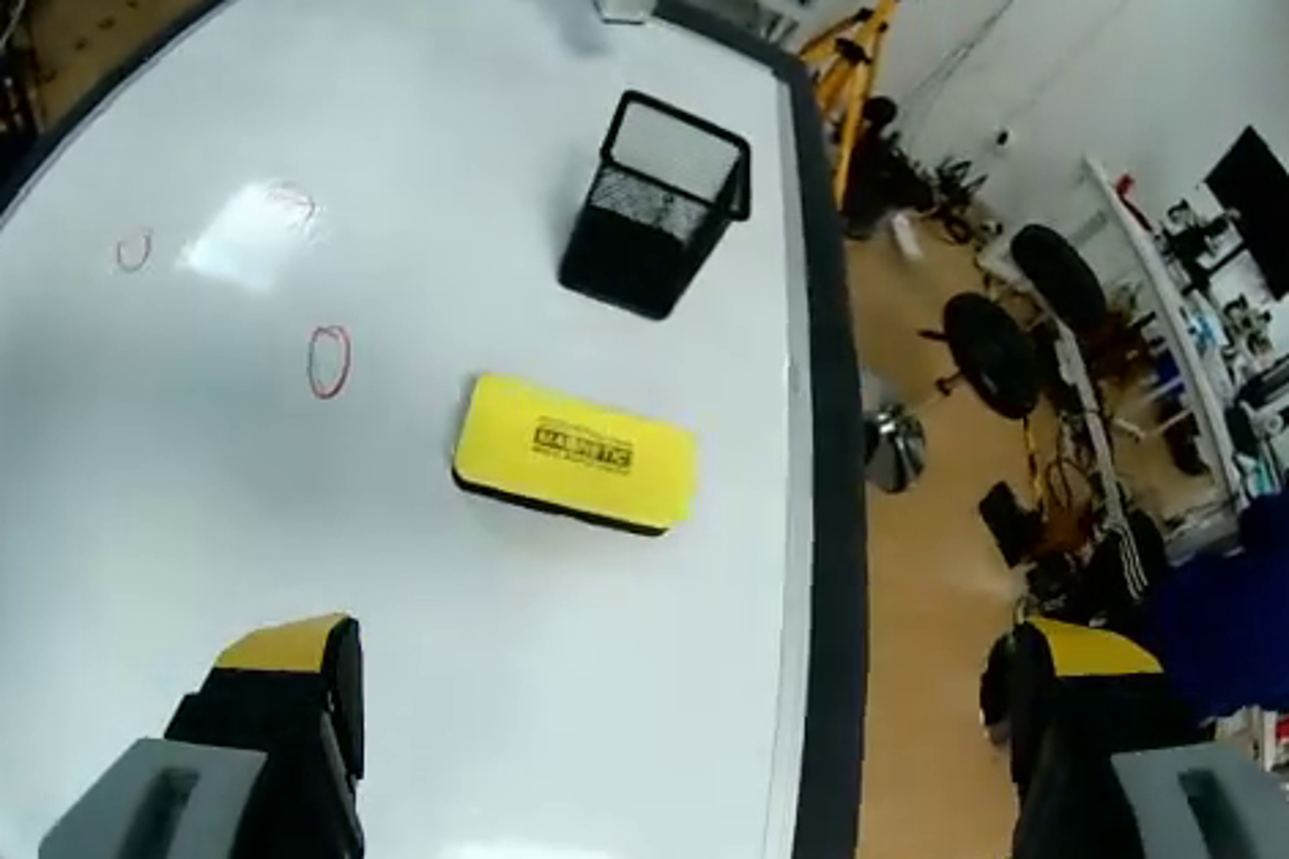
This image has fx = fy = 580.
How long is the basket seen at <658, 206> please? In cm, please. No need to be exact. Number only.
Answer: 12
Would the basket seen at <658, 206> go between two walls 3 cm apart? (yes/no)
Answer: no
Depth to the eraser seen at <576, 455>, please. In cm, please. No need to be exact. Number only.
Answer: 25
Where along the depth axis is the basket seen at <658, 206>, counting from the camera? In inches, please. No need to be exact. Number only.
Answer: 11
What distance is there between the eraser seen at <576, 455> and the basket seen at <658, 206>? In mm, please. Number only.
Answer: 124
